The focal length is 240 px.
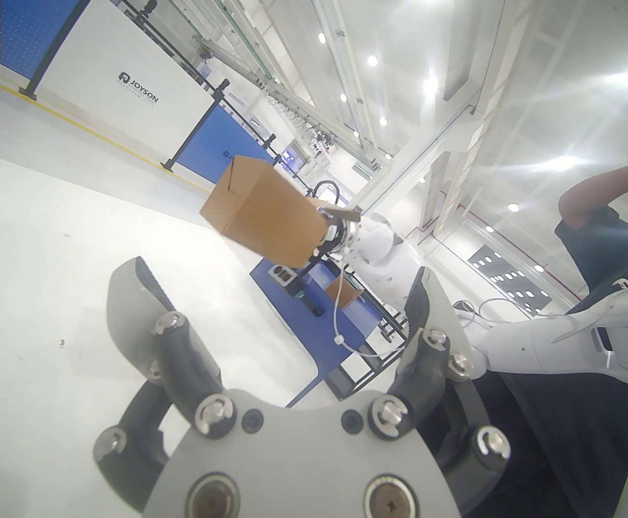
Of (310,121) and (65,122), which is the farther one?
(310,121)

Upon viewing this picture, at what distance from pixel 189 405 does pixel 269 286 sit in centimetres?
69.3

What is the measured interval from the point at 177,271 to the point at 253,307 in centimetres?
21.8

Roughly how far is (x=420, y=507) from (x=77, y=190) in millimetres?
682

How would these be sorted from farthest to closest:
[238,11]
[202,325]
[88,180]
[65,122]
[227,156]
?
[238,11] → [227,156] → [65,122] → [88,180] → [202,325]

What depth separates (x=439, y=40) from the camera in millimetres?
3967

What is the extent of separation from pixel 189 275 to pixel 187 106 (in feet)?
10.279

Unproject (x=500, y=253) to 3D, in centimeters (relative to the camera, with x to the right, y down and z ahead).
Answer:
(571.8, -16.6, 666.2)

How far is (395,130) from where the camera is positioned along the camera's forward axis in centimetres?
623.0

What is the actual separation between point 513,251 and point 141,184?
8.774 meters

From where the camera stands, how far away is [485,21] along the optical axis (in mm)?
3768

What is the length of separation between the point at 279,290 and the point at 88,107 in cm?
305.3

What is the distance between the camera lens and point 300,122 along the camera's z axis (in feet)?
20.660

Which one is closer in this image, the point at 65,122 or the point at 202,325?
the point at 202,325

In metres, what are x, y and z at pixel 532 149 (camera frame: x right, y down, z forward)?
(4.883, -2.350, 4.695)

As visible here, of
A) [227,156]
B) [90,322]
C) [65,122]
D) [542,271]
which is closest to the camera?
[90,322]

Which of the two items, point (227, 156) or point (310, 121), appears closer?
point (227, 156)

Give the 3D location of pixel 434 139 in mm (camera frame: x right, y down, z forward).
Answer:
(2991, -2767, 5284)

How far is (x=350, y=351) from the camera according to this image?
0.632 m

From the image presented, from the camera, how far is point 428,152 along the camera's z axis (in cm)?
538.9

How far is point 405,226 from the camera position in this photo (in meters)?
7.650

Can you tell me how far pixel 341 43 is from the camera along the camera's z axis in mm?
4251

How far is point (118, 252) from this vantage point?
42.8 centimetres
